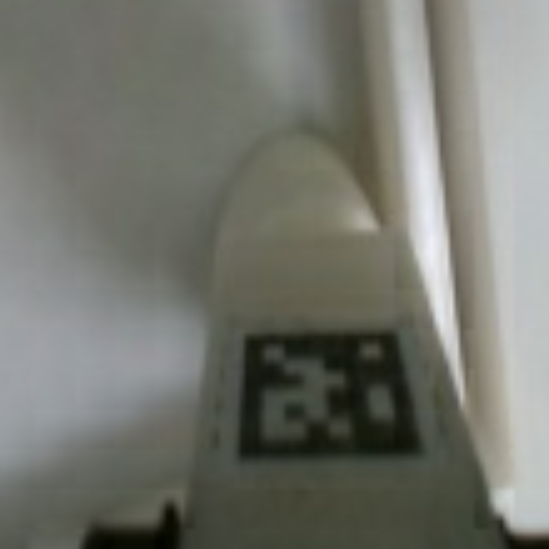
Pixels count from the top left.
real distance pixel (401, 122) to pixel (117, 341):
6.2 cm
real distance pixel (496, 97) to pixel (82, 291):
8.3 cm
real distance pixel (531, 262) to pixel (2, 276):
10.0 cm
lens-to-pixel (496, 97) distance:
13.2 cm
